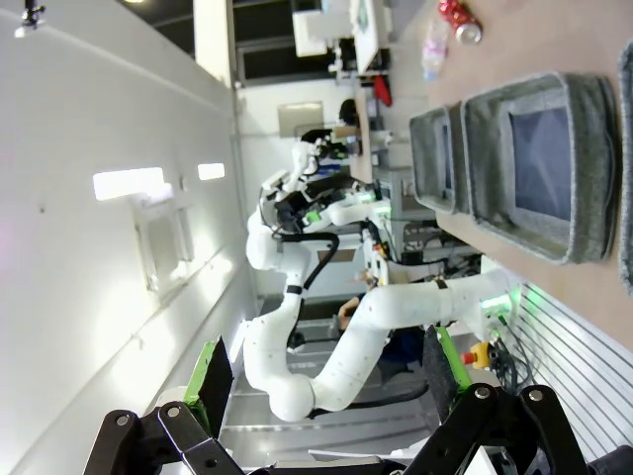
pixel (297, 66) camera depth: 501.7 centimetres
range to pixel (566, 66): 35.3 centimetres
viewer distance to pixel (597, 320): 35.8 centimetres
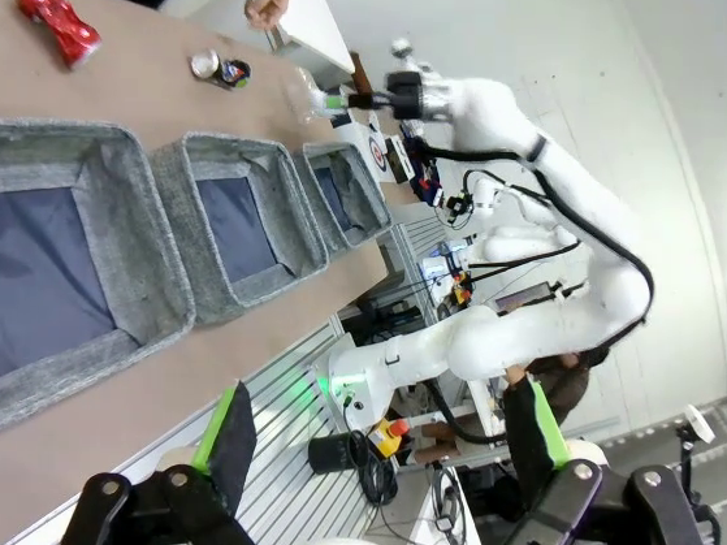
pixel (95, 364) camera depth: 39.4 centimetres
range to pixel (670, 415): 325.4 centimetres
viewer distance to pixel (697, 351): 308.9 centimetres
